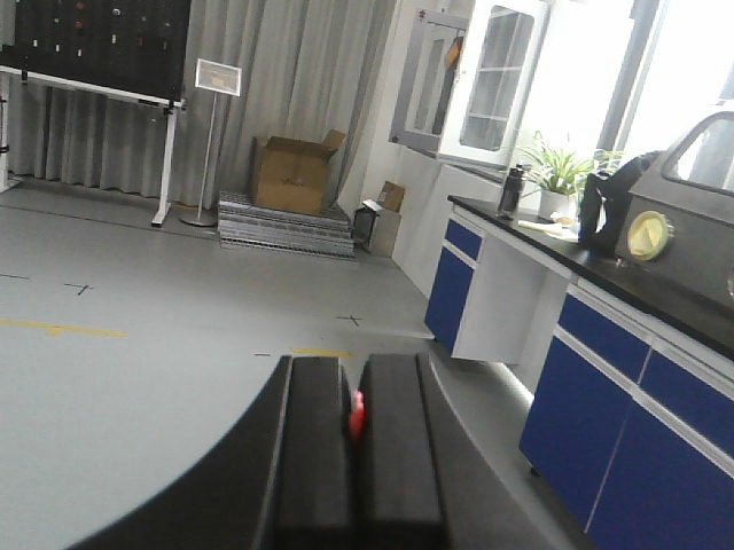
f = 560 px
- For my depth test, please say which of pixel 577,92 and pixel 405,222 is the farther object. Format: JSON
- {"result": "pixel 405,222"}
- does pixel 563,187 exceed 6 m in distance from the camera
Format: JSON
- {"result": false}
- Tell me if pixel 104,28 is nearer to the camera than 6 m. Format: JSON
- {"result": true}
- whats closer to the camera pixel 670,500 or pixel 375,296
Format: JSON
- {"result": "pixel 670,500"}
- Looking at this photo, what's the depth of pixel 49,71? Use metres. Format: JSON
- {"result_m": 3.47}
